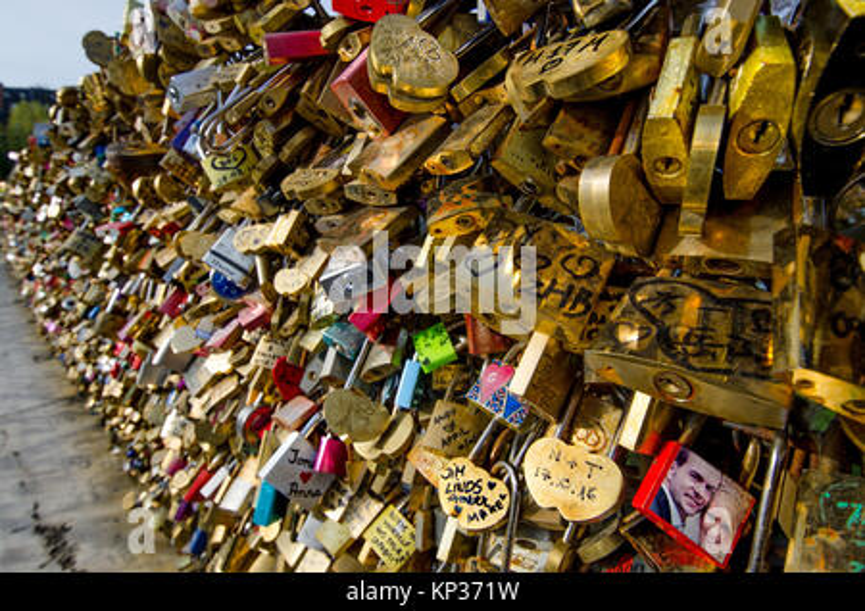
Operator: how long is the thing, the padlock shackle seen at [767, 504]
I need it in cm. Reply in plain English.
Robot: Looks like 4.8cm.
Operator: Is it the red padlock seen at [366, 100] or the padlock seen at [694, 348] that's farther from the camera? Reply in plain English.
Robot: The farther one is the red padlock.
Operator: Which of the pink padlock seen at [293, 47] and the padlock shackle seen at [767, 504] is the camera farther from? Reply in plain English.
Robot: The pink padlock, it's more distant.
Operator: What distance is the blue padlock seen at [408, 385] from the camera at, in cm? Reply in plain English.
Robot: It's 32.1cm away.
